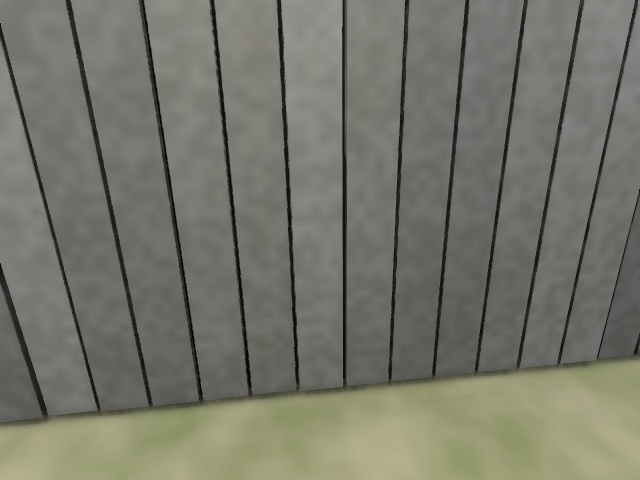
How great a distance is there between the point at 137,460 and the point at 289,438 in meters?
0.42

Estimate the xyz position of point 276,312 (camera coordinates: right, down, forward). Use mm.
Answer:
(-137, 228, 1165)

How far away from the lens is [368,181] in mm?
1063

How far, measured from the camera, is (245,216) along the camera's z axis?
1057 millimetres

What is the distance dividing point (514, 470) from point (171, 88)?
1.33m

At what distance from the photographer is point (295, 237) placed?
3.568 feet

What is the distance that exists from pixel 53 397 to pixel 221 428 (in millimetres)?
540

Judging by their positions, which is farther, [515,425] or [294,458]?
[515,425]

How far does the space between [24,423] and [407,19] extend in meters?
1.64

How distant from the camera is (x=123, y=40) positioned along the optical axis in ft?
2.90

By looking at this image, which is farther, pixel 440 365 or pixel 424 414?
pixel 440 365

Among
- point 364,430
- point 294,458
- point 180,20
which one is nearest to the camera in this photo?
point 180,20

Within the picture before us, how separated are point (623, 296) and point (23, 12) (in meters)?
1.95

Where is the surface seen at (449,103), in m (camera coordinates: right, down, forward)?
(0.358, -0.377, 1.025)

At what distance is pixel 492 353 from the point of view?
131.6 cm

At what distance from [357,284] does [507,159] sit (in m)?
0.58

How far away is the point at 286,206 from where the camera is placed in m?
1.06

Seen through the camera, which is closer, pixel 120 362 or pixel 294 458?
pixel 294 458

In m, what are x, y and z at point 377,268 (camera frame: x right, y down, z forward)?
(0.179, 0.089, 1.153)

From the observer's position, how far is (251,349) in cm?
119.5

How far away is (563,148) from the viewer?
1105 mm

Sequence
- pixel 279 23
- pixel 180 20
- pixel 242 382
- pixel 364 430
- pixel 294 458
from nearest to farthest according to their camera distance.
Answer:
pixel 180 20, pixel 279 23, pixel 294 458, pixel 364 430, pixel 242 382

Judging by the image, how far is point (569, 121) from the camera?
1081mm
